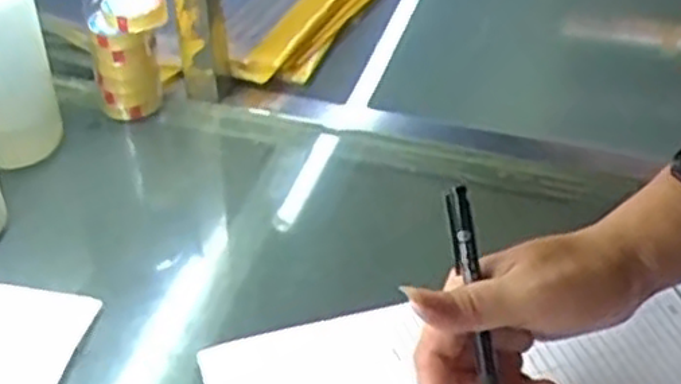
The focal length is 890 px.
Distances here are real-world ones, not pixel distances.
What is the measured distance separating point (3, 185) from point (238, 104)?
20.2 cm

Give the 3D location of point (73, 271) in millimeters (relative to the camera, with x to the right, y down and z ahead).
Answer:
(-219, 65, 720)

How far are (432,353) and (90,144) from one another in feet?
1.216

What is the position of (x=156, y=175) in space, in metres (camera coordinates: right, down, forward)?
(-0.154, -0.013, 0.737)

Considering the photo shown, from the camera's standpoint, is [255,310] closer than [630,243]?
No

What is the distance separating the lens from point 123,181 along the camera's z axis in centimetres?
72.3

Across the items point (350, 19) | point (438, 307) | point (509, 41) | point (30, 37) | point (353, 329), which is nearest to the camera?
point (438, 307)

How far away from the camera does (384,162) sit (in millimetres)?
668

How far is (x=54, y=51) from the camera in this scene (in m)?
0.787

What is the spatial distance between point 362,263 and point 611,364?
7.02 inches

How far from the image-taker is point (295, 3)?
2.850ft

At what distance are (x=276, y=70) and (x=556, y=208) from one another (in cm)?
26.0

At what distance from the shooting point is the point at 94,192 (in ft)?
2.313

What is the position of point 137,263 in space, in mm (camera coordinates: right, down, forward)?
(-181, 64, 786)

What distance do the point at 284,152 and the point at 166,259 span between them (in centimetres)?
18.7

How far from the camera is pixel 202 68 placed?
0.716 m

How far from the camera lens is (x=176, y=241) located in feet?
2.629

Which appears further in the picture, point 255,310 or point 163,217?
point 163,217

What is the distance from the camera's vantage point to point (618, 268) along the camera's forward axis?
425 millimetres

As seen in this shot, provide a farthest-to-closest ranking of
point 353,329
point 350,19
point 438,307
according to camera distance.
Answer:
1. point 350,19
2. point 353,329
3. point 438,307

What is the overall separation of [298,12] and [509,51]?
993 millimetres

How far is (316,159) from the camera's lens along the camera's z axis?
1041mm

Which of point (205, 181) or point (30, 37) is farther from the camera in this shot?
point (205, 181)
